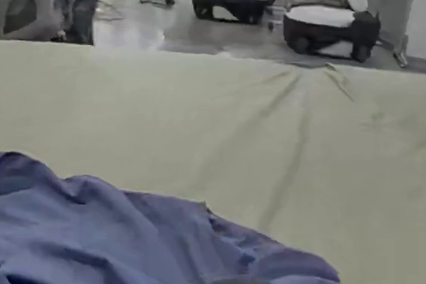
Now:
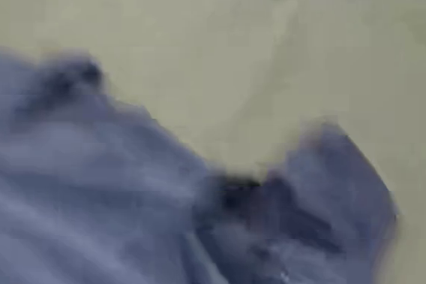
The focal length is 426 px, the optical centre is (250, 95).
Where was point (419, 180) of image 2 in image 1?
[414, 273]
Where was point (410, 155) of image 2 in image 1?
[406, 252]
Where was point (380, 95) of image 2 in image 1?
[379, 198]
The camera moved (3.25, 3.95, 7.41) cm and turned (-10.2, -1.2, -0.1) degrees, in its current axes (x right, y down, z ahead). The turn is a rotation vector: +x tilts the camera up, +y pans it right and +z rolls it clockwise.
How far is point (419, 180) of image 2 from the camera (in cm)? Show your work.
Match in image 1: (414, 273)
Lens distortion: too large to triangulate
Depth ≈ 36.1 cm
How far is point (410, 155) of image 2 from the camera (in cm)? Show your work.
Match in image 1: (406, 252)
Lens distortion: too large to triangulate
Depth ≈ 39.1 cm
